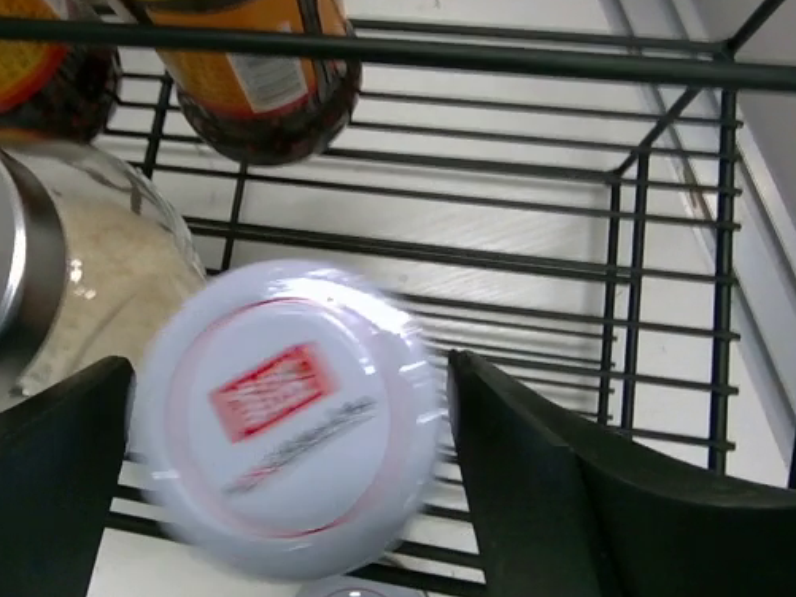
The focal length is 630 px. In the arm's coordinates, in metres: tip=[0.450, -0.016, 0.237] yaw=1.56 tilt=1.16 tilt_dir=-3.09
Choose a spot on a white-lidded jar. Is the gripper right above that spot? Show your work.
White-lidded jar: pixel (288, 412)
Going straight down, the gripper lands at: (289, 366)
Gap right in the image: about 0.004 m
Gap up in the image: about -0.013 m
Image right, in the arm's axes = (cos(yaw), sin(yaw)) = (cos(1.56), sin(1.56)) = (0.011, 1.000)
Image up, in the arm's axes = (-sin(yaw), cos(yaw)) = (-1.000, 0.011)
Move = gap right * image right + gap up * image up = 0.004 * (0.011, 1.000) + (-0.013) * (-1.000, 0.011) = (0.013, 0.004) m
New position = tip + move = (0.450, -0.016) + (0.013, 0.004) = (0.463, -0.012) m
Length of the move = sqrt(0.013^2 + 0.004^2) = 0.014 m
Lined up (within 0.02 m)? 0.014 < 0.02, so yes
